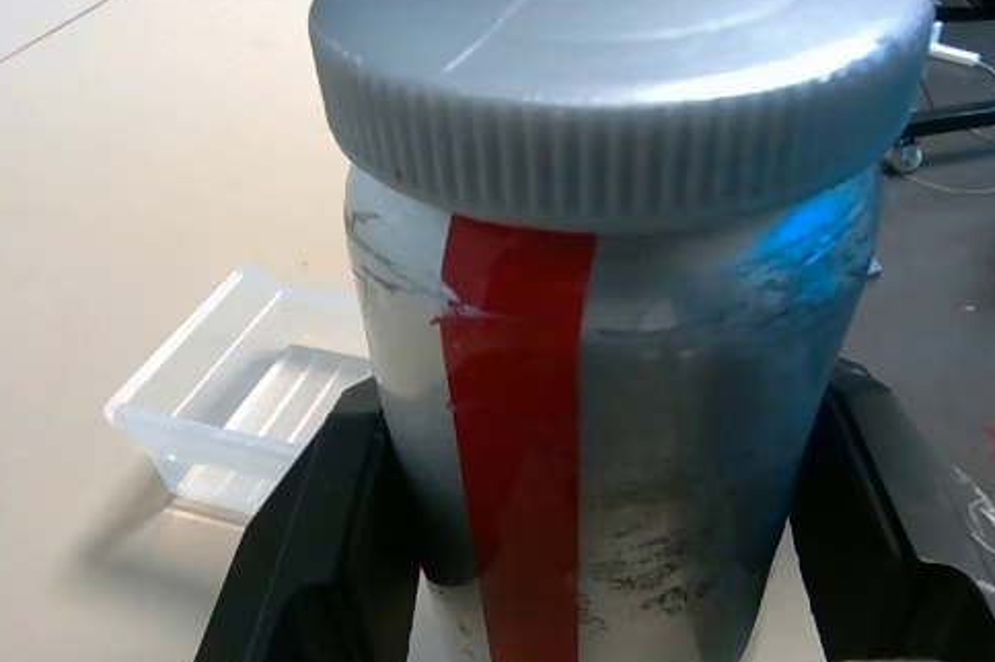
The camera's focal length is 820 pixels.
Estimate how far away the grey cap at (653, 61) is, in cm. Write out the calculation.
Physical size ≈ 5.4 cm
Edges: (317, 61), (924, 61)
Apparent size = 924 - 317 = 607 px
Distance = focal length * physical size / apparent size = 820 * 5.4 / 607 = 7.3 cm
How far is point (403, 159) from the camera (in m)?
0.071
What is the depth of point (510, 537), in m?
0.097
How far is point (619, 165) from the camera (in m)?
0.065
